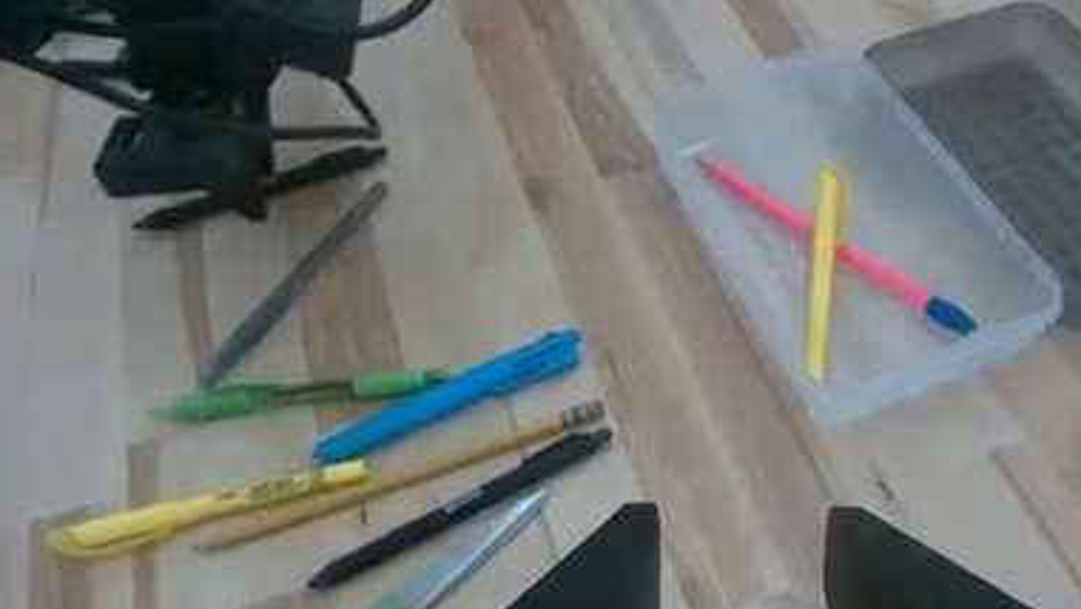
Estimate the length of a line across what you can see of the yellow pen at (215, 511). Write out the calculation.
True span ≈ 13.5 cm
Edge pixels: (53, 548), (361, 479)
Span in the image = √((361 − 53)² + (548 − 479)²) = 316 px
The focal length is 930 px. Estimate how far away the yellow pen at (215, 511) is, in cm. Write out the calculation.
Depth = focal length × true span / span in the image = 930 × 13.5 / 316 = 39.7 cm
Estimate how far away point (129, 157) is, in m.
0.40
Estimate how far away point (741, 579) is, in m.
0.39
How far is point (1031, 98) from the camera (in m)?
0.56
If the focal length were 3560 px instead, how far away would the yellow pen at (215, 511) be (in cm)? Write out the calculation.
Depth = focal length × true span / span in the image = 3560 × 13.5 / 316 = 152.1 cm
